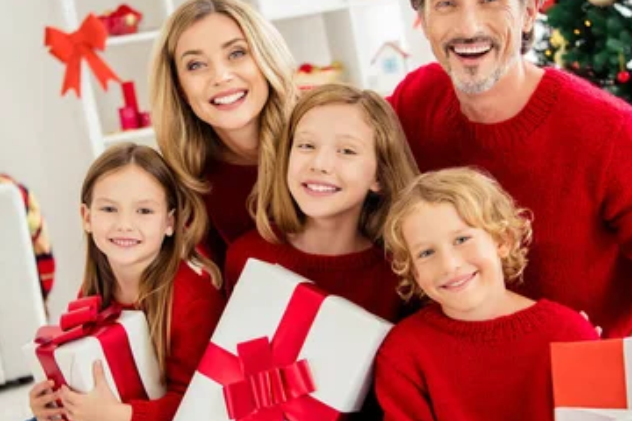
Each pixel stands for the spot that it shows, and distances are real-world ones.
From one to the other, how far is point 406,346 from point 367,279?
0.27 metres

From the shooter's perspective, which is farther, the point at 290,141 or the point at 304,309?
the point at 290,141

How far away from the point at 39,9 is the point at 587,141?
3400 mm

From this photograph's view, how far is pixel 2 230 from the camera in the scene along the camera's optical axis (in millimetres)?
3484

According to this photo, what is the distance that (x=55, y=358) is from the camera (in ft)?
5.45

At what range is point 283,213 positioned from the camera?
1736mm

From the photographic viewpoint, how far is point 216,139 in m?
2.05

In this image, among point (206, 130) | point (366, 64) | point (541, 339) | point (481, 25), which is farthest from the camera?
point (366, 64)

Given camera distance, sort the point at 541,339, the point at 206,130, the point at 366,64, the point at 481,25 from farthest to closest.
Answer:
the point at 366,64 > the point at 206,130 > the point at 481,25 > the point at 541,339

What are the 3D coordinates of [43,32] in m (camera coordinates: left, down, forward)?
(1.27, -0.83, 4.45)

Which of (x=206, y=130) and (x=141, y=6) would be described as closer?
(x=206, y=130)

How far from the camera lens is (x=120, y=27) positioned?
4.14 metres

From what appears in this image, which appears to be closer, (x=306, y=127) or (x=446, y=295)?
(x=446, y=295)

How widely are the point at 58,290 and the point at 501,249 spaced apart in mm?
3460

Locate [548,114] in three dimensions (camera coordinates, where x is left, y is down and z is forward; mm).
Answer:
(-418, -172, 1671)

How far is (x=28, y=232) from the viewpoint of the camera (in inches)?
141

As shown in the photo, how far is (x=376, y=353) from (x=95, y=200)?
26.3 inches

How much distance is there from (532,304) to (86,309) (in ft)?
2.61

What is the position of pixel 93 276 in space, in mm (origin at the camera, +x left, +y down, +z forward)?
(441, 131, 1888)

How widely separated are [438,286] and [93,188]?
75cm

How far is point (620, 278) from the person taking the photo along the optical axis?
5.85ft

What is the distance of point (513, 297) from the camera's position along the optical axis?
1.48 m

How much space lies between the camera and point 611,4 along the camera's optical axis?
2939 millimetres
